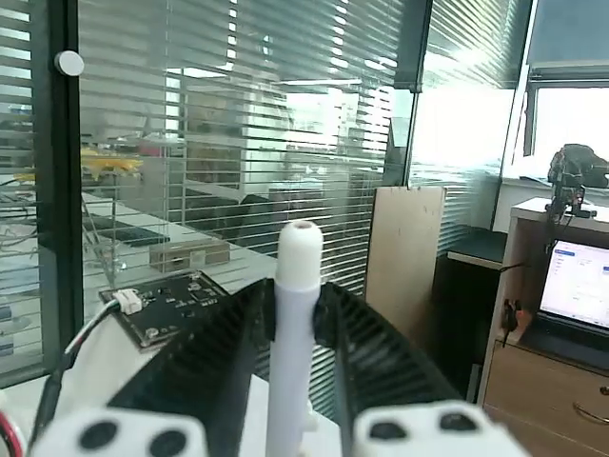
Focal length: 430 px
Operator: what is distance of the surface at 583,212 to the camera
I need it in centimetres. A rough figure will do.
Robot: 106 cm
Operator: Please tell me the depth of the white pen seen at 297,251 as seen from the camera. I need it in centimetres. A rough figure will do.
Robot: 12 cm
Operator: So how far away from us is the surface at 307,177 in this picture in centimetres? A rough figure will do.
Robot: 105 cm
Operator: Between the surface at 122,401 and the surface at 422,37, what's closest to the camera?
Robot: The surface at 122,401
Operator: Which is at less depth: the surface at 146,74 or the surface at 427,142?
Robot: The surface at 146,74
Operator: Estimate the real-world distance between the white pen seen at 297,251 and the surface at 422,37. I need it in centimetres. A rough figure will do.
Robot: 140 cm
